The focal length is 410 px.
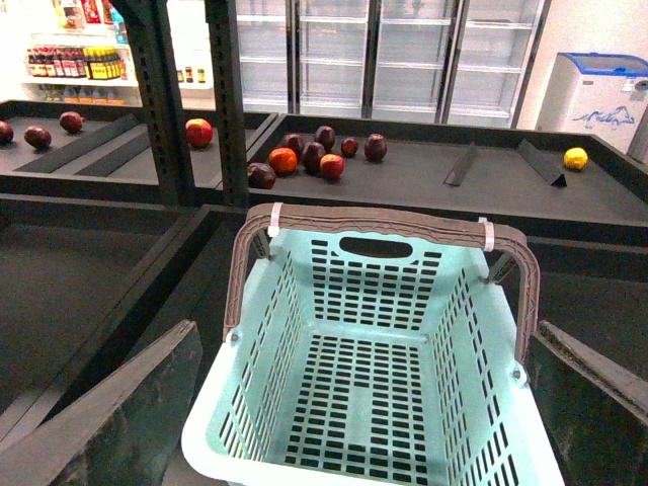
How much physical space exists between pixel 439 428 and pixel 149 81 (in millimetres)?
782

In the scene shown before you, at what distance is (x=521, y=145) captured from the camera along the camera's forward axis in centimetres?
151.0

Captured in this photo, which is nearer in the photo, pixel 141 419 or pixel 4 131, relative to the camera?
pixel 141 419

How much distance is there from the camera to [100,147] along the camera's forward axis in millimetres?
1474

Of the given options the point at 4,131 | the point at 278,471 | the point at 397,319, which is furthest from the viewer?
the point at 4,131

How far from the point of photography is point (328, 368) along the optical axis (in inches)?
23.77

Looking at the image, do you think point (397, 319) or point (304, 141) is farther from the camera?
point (304, 141)

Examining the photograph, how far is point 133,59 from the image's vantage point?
0.756 meters

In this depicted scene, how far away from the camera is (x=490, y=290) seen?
0.454 meters

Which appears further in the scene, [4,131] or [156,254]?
[4,131]

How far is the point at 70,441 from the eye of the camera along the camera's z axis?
6.1cm

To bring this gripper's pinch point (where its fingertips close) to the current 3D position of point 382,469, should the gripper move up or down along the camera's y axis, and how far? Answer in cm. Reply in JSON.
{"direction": "down", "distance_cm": 24.3}

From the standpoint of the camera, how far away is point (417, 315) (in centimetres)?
63.5

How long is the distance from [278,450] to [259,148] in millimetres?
936

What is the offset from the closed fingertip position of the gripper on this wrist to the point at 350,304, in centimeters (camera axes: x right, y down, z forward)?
(3.4, 7.0, 54.2)

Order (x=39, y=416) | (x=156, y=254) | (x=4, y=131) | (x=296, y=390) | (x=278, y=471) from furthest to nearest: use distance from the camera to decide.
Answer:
(x=4, y=131) → (x=156, y=254) → (x=296, y=390) → (x=39, y=416) → (x=278, y=471)

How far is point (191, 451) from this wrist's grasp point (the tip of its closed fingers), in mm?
262

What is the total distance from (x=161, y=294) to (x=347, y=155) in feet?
3.006

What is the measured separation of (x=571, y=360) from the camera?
0.084m

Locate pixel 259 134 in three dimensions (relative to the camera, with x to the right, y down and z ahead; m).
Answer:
(-0.215, -0.376, 1.346)

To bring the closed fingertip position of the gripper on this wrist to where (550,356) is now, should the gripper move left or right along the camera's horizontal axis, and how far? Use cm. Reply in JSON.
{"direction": "right", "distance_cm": 4.2}

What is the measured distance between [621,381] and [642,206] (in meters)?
1.351

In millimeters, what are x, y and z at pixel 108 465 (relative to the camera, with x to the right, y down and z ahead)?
(-35, 36, 66)

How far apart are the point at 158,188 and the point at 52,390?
574 mm

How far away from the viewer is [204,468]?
288mm

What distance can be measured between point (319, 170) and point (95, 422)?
121.7 centimetres

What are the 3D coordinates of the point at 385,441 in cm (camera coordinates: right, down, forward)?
(7.8, 24.9, 51.3)
